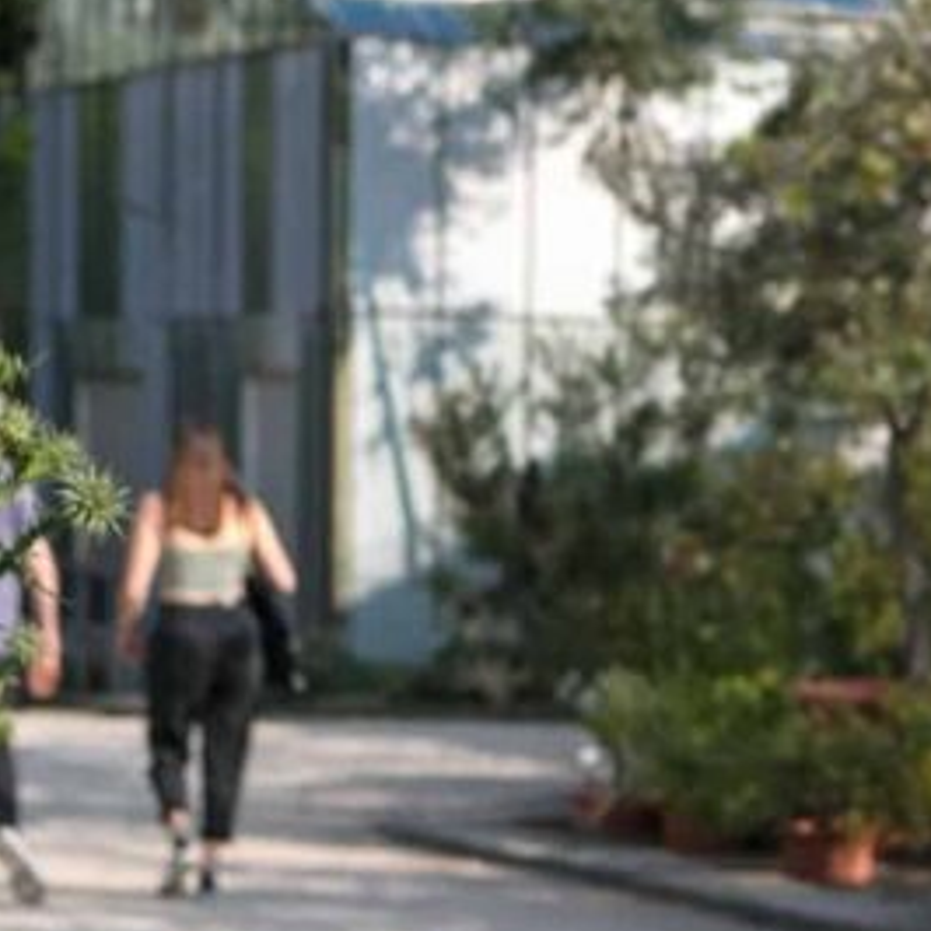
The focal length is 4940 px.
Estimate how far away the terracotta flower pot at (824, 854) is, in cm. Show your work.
Opposite edges: (781, 852), (881, 852)
Real size ≈ 39.6 cm
Size in pixels = 881 - 781 = 100 px
Depth = focal length × real size / size in pixels = 4940 × 39.6 / 100 = 1956.2 cm
